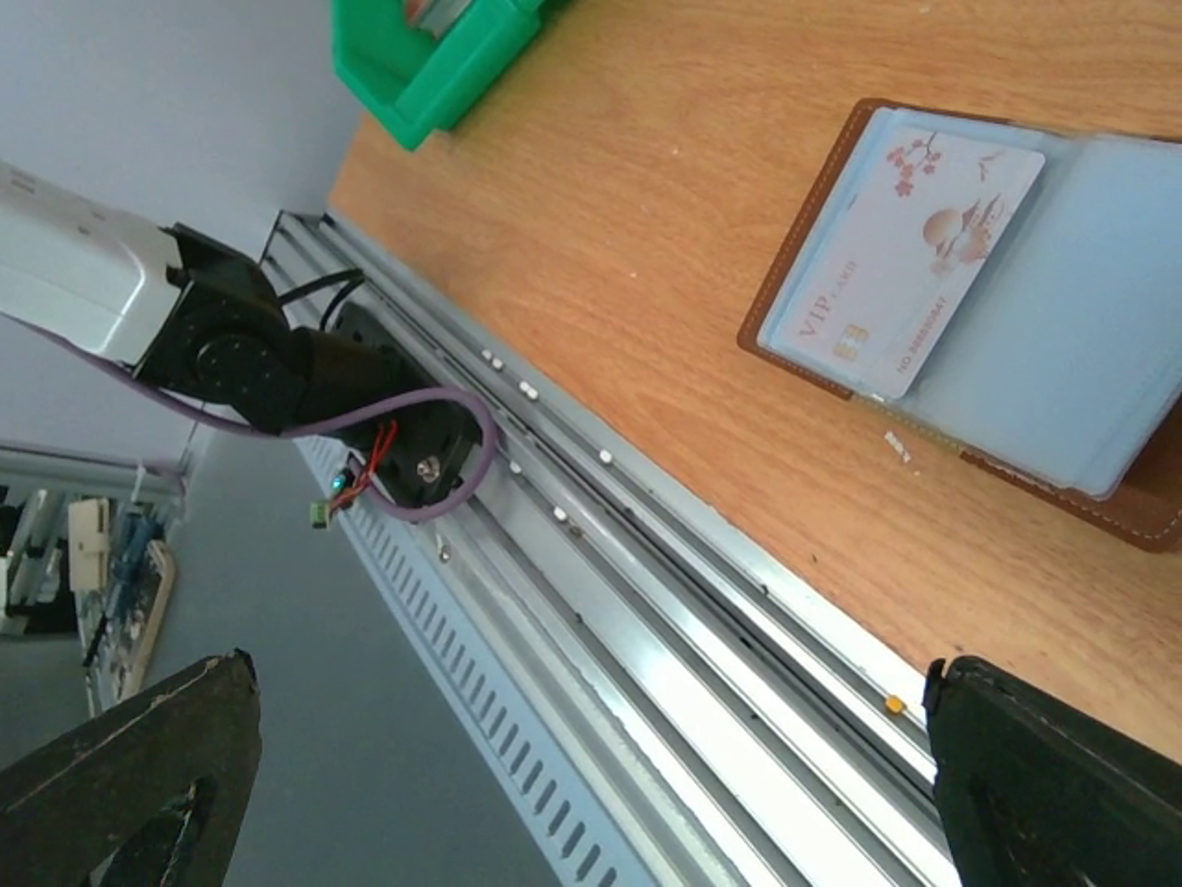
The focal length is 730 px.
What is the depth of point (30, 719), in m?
0.77
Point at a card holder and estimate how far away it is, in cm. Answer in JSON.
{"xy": [1138, 509], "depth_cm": 18.8}
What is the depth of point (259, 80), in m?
0.61
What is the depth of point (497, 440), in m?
0.39
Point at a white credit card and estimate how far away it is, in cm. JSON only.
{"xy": [937, 198], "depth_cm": 23.9}
